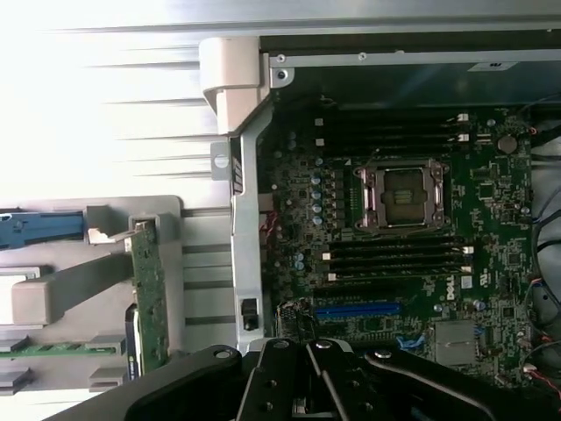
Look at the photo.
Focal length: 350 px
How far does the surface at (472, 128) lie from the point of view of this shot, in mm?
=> 363mm
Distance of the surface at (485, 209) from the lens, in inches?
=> 14.4in
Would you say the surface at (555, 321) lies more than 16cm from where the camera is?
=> Yes
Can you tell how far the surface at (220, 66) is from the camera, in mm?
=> 205mm
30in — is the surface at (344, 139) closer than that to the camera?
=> Yes
